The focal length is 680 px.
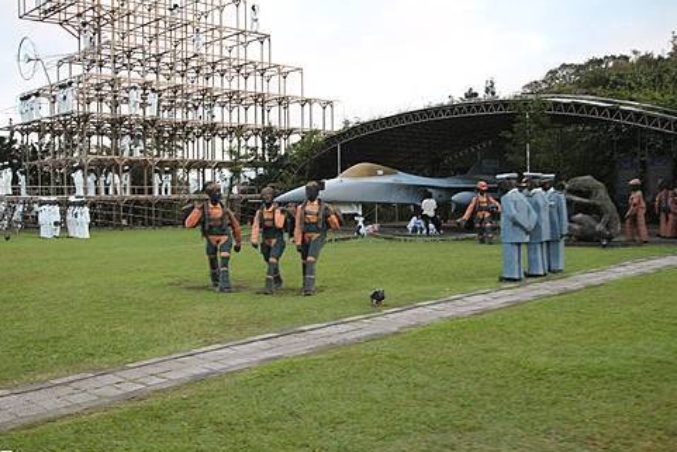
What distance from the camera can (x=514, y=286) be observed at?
38.1ft

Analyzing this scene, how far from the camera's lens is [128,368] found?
6409 mm

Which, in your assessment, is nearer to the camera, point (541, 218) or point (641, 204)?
point (541, 218)

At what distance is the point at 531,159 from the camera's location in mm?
29856

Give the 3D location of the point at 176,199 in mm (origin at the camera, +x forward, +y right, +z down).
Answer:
(38908, -9237, -1528)

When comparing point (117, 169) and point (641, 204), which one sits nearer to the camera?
point (641, 204)

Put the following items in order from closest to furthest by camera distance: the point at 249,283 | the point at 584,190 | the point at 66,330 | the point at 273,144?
the point at 66,330, the point at 249,283, the point at 584,190, the point at 273,144

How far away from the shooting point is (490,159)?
34.4 m

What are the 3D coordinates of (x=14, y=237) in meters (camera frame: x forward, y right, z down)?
(28.88, -13.72, 0.48)

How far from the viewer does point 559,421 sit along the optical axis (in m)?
4.75

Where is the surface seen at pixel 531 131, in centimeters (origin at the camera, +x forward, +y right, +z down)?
(2854, 806, -395)

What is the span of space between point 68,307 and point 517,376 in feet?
22.4

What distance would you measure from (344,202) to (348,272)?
40.1ft

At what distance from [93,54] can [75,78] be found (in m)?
3.32

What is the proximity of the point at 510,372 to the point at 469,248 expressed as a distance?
13877 millimetres

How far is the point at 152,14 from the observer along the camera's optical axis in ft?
143

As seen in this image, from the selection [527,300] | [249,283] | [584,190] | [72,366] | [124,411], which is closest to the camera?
[124,411]

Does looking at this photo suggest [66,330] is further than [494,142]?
No

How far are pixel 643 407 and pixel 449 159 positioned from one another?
120 ft

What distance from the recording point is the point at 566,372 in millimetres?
5951

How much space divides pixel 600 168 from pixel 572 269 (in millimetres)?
20168

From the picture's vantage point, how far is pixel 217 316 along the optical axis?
916 cm

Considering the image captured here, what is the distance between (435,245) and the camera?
21107 mm
